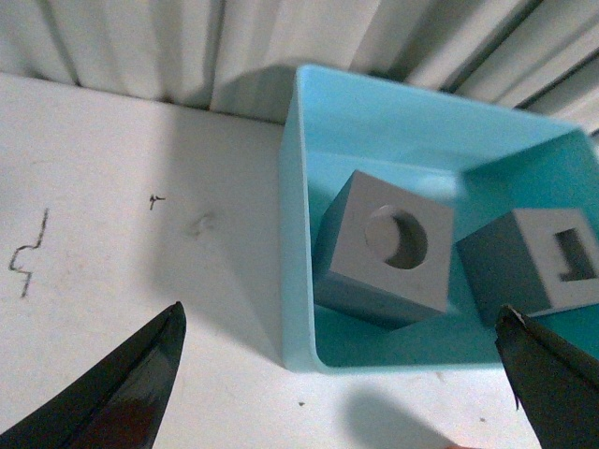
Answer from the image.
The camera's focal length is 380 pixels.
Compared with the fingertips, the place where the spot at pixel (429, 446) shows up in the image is lower.
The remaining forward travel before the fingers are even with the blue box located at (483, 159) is 329 millimeters.
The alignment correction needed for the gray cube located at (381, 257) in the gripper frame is 51 millimeters to the right and 83 millimeters down.
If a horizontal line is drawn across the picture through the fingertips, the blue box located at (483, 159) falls above it.
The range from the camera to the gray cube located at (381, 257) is 270 millimeters.
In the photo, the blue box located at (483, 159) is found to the right of the gripper.
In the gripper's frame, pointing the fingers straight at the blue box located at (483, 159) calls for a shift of 201 millimeters to the right and 72 millimeters down.
